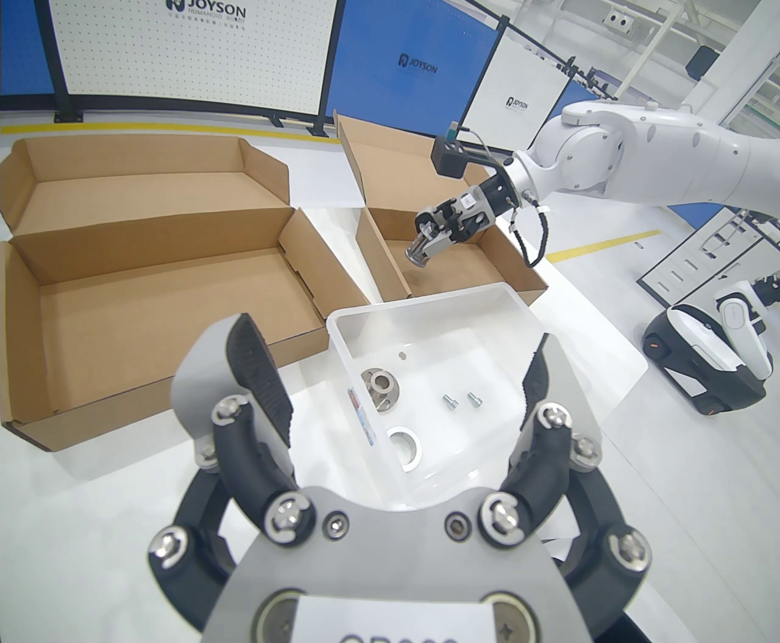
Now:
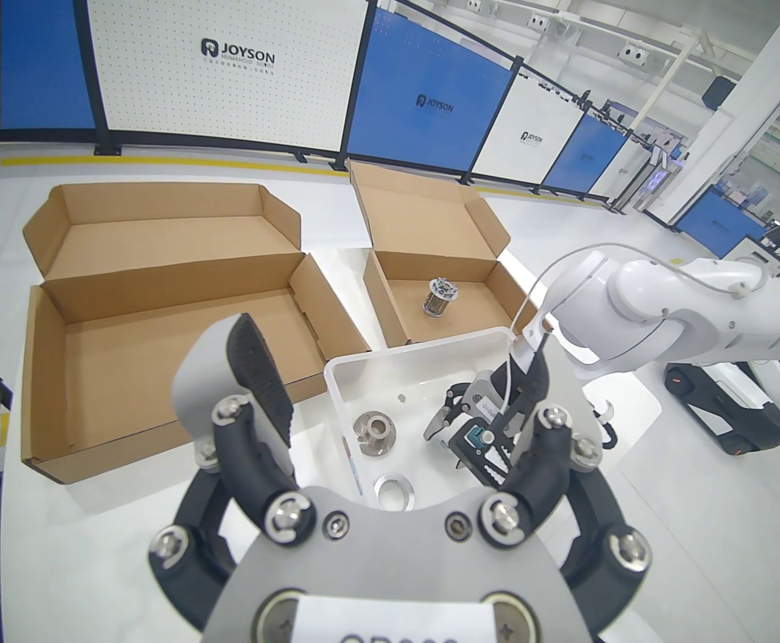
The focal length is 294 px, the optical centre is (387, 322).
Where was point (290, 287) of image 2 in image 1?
[280, 245]
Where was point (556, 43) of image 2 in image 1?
[540, 6]
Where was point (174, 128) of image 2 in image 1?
[139, 90]
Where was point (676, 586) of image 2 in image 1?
[657, 536]
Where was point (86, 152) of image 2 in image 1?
[45, 120]
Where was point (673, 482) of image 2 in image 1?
[651, 440]
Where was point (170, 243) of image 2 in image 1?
[146, 199]
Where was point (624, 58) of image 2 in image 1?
[609, 25]
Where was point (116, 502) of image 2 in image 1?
[110, 467]
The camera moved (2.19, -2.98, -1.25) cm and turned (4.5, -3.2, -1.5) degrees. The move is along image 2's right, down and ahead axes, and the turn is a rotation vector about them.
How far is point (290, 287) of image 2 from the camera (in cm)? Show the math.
In image 1: (280, 245)
Lens distortion: small
Without the rotation = (280, 245) rotated by (-4.5, 3.2, 1.5) degrees = (302, 268)
Disparity in y = 268 - 287 = -19 px
Pixels from centre = 268 - 322 = -54 px
Depth = (focal length × move down - pixels from centre × move ahead) / disparity = (294 × (-2.98) - (-54) × (-1.25)) / (-19) = (-876.12 - 67.5) / (-19) = -943.62 / (-19) = 49.7 cm
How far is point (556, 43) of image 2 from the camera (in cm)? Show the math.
In image 1: (540, 6)
Lens distortion: too large to triangulate
Depth ≈ 346.1 cm
